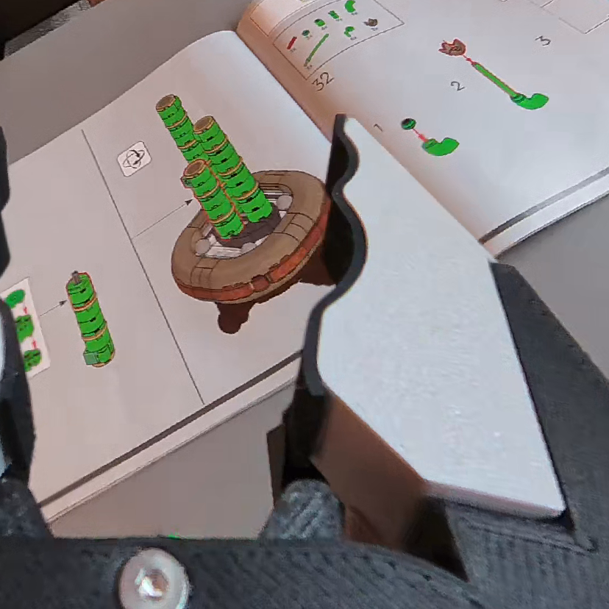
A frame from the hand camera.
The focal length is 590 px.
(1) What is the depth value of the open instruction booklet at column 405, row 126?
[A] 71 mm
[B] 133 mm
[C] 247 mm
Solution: [C]
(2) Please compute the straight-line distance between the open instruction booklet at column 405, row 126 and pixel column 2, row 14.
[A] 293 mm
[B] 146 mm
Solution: [A]
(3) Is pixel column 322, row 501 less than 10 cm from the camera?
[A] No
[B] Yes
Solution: [B]
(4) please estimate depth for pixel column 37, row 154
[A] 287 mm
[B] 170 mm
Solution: [A]
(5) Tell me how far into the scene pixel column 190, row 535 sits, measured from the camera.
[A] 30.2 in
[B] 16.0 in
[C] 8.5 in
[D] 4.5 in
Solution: [C]
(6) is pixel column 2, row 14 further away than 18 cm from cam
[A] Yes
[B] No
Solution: [A]
